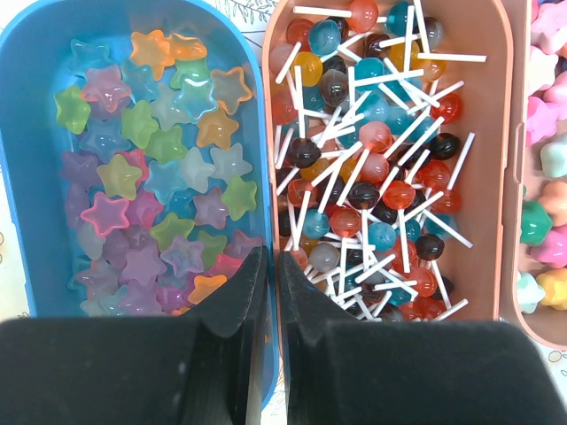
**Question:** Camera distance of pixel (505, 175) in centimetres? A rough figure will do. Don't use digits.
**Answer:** Fifteen centimetres

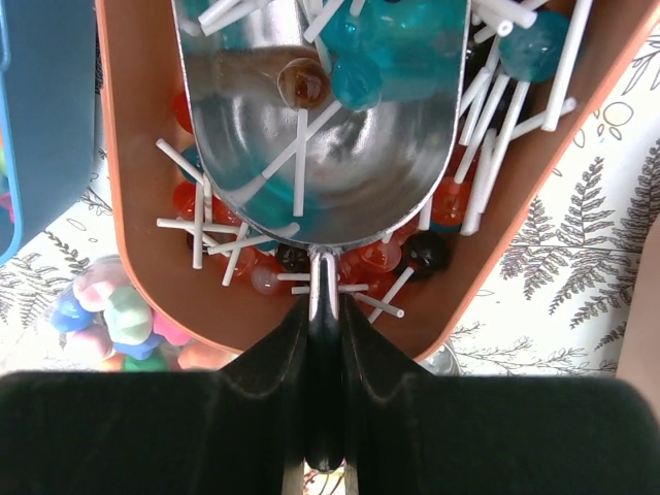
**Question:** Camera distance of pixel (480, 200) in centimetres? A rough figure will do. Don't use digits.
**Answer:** Eleven centimetres

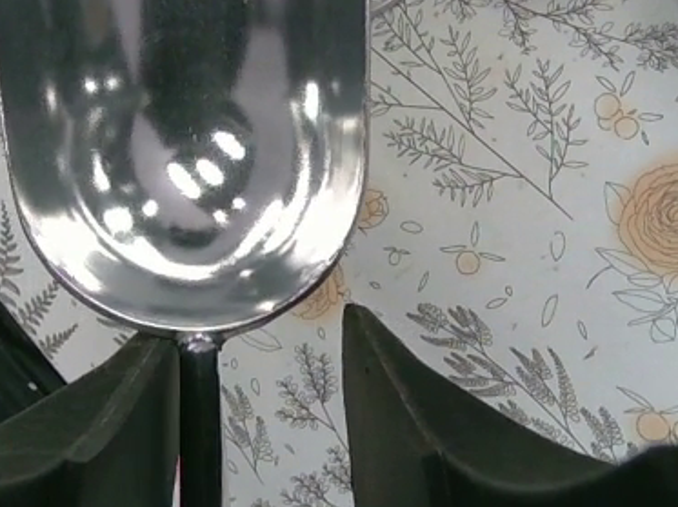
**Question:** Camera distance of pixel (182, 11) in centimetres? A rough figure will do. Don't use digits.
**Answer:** Eleven centimetres

